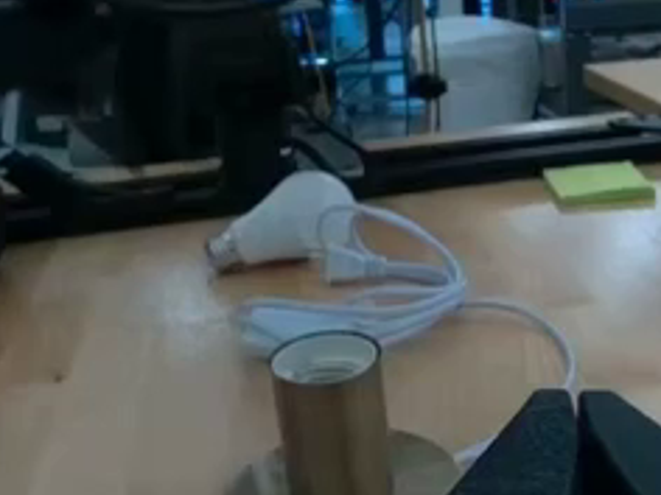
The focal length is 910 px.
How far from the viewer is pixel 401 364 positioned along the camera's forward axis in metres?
0.490

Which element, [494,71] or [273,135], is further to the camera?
[494,71]

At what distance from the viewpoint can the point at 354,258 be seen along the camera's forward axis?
0.603 m

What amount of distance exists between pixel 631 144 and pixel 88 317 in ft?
1.543

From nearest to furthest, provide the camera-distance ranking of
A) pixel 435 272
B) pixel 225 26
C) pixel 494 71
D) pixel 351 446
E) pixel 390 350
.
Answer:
1. pixel 351 446
2. pixel 390 350
3. pixel 435 272
4. pixel 225 26
5. pixel 494 71

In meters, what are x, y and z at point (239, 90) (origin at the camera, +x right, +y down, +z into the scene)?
(-0.066, -0.119, 0.718)

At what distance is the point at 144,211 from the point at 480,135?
30.4 centimetres

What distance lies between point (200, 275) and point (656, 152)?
16.15 inches

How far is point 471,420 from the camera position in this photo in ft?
1.409

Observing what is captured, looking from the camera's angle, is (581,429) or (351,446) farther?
(351,446)

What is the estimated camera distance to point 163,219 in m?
0.758

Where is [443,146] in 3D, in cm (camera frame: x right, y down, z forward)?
(10.3, -9.0, 81.2)

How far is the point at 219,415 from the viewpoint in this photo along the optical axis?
465mm

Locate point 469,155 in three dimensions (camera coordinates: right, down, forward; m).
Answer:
(0.123, -0.081, 0.791)

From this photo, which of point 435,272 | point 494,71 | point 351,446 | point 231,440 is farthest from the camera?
point 494,71

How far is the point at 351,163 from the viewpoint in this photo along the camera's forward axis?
0.759m

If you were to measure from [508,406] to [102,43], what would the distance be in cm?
25.0

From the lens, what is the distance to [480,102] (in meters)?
2.712

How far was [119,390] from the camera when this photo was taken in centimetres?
50.5

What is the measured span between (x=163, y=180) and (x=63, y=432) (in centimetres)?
34.9

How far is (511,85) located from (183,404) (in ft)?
7.895

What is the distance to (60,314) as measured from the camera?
2.000 feet

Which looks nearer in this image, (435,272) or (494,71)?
(435,272)
